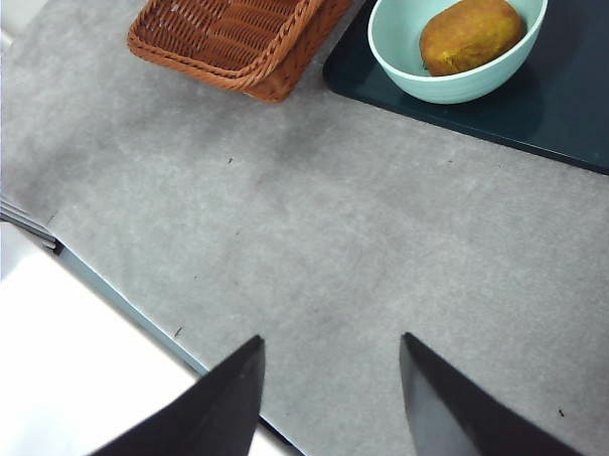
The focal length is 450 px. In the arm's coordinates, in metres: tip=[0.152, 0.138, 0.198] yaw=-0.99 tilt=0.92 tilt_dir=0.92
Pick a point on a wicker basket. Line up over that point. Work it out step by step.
Wicker basket: pixel (254, 47)
Where the gripper would land: (448, 419)
Gap right in the picture ~ -0.149 m
Gap up in the picture ~ 0.347 m
Picture right, in the arm's axes = (cos(yaw), sin(yaw)) = (cos(-0.99), sin(-0.99)) = (0.549, -0.836)
Picture up, in the arm's axes = (-sin(yaw), cos(yaw)) = (0.836, 0.549)
Move = gap right * picture right + gap up * picture up = -0.149 * (0.549, -0.836) + 0.347 * (0.836, 0.549) = (0.208, 0.315) m
Goal = tip + move = (0.152, 0.138) + (0.208, 0.315) = (0.360, 0.453) m
Distance to move = sqrt(0.208**2 + 0.315**2) = 0.377 m
Lined up before moving (within 0.02 m)? 0.377 >= 0.02, so no
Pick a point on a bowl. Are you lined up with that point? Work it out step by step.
Bowl: pixel (397, 20)
Where the gripper would land: (448, 419)
Gap right in the picture ~ 0.000 m
Gap up in the picture ~ 0.282 m
Picture right, in the arm's axes = (cos(yaw), sin(yaw)) = (cos(-0.99), sin(-0.99)) = (0.549, -0.836)
Picture up, in the arm's axes = (-sin(yaw), cos(yaw)) = (0.836, 0.549)
Move = gap right * picture right + gap up * picture up = 0.000 * (0.549, -0.836) + 0.282 * (0.836, 0.549) = (0.236, 0.155) m
Goal = tip + move = (0.152, 0.138) + (0.236, 0.155) = (0.388, 0.293) m
Distance to move = sqrt(0.236**2 + 0.155**2) = 0.282 m
Lined up (within 0.02 m)? 0.282 >= 0.02, so no
